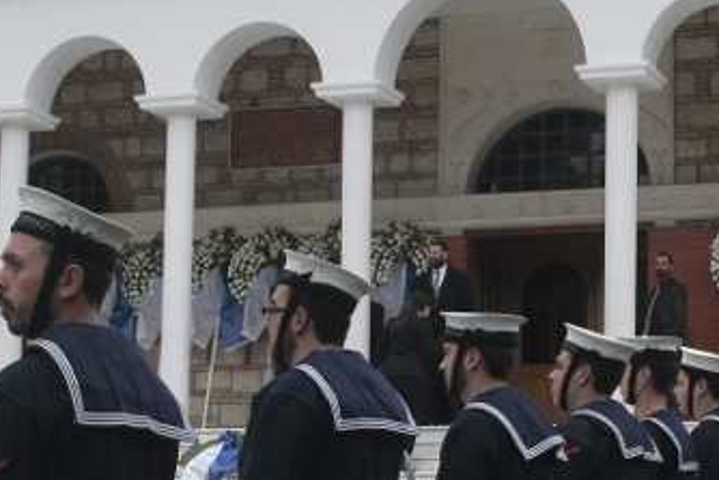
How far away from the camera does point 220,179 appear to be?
21168mm

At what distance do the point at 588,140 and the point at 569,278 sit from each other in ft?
5.11

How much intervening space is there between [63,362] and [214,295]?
52.9 feet

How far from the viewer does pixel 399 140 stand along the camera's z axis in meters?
20.4

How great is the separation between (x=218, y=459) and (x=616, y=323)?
12.0 ft

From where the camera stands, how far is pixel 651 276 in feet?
60.6

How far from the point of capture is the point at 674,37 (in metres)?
19.2

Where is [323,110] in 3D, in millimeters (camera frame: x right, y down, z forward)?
(-400, -1495, 20757)

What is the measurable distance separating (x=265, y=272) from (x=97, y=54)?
161 inches

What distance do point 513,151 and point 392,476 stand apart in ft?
49.8

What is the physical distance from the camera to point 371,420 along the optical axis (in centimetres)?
490

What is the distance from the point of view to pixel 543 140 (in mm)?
19921

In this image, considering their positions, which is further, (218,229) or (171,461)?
(218,229)

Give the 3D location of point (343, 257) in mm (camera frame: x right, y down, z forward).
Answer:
(-150, 166, 16959)

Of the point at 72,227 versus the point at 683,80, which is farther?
the point at 683,80

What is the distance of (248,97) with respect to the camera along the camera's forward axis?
839 inches

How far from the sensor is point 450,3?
1913 centimetres

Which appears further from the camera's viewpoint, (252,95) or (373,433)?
(252,95)

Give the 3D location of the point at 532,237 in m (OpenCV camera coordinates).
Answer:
(1.94, -0.03, 19.66)

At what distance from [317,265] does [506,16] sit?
15.2m

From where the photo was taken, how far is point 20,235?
4388mm
